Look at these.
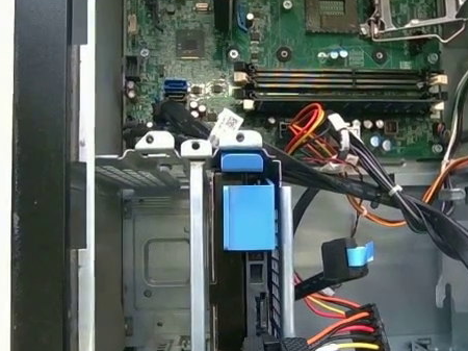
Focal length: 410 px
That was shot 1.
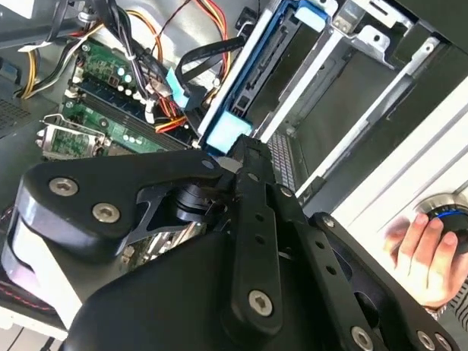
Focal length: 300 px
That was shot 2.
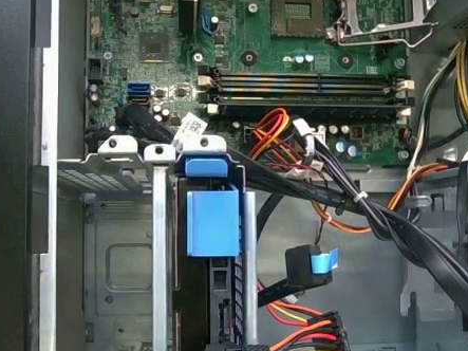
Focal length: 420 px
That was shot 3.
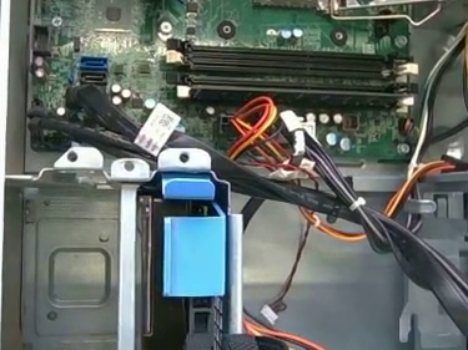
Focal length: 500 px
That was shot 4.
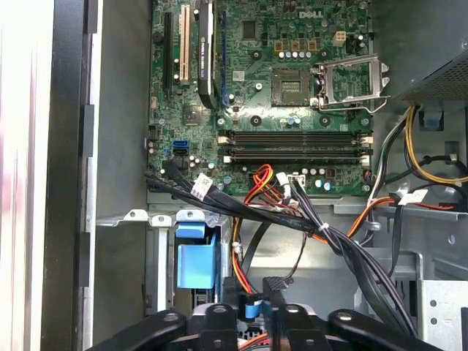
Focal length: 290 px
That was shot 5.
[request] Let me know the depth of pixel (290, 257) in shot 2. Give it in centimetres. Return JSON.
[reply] {"result_cm": 9.4}
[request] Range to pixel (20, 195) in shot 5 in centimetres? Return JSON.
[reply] {"result_cm": 35.4}
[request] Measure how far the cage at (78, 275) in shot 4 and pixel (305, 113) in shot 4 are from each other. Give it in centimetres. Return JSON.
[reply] {"result_cm": 17.4}
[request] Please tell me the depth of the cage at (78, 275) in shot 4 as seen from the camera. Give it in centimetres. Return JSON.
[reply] {"result_cm": 30.1}
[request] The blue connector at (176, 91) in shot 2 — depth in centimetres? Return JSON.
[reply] {"result_cm": 16.9}
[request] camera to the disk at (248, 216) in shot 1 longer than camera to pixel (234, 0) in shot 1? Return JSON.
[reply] {"result": false}
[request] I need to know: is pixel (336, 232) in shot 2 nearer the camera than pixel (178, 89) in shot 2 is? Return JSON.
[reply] {"result": true}
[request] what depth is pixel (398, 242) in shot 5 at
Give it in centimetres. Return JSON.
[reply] {"result_cm": 23.7}
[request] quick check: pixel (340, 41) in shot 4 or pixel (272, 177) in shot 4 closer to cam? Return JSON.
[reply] {"result": "pixel (272, 177) in shot 4"}
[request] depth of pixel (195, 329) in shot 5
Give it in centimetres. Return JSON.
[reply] {"result_cm": 10.2}
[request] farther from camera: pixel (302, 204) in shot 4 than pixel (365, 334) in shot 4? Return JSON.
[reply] {"result": false}
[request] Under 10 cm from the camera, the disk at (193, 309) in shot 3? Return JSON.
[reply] {"result": false}
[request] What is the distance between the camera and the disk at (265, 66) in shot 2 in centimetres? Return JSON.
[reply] {"result_cm": 17.9}
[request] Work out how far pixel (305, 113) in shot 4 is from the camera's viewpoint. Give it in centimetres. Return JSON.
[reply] {"result_cm": 31.4}
